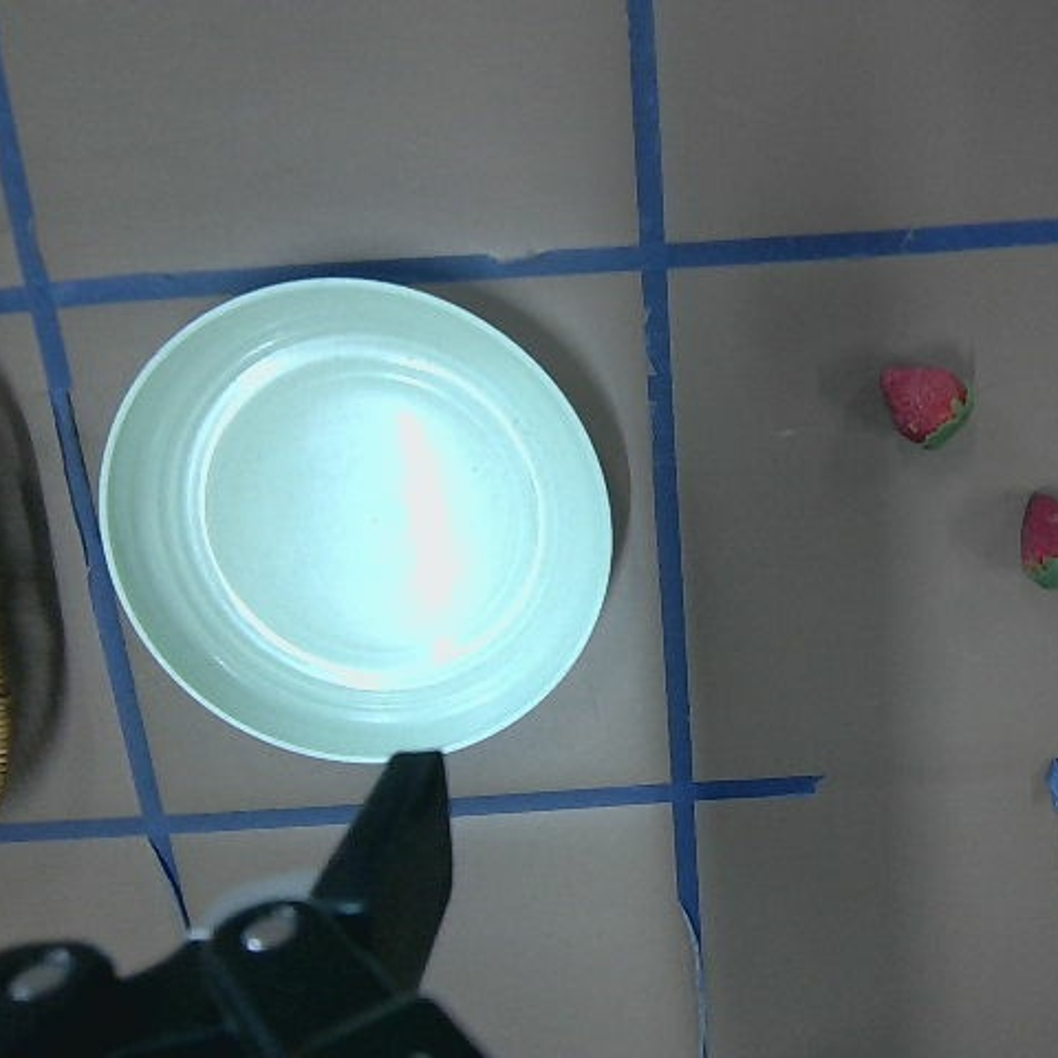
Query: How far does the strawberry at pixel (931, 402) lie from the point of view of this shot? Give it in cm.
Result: Approximately 39.3 cm
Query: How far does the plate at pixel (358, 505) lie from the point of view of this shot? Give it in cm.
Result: Approximately 41.8 cm
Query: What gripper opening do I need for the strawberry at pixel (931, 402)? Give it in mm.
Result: Approximately 31 mm
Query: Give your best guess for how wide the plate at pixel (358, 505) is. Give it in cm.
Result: Approximately 19.8 cm
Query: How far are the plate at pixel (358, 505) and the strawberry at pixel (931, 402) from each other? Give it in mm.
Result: Approximately 231 mm
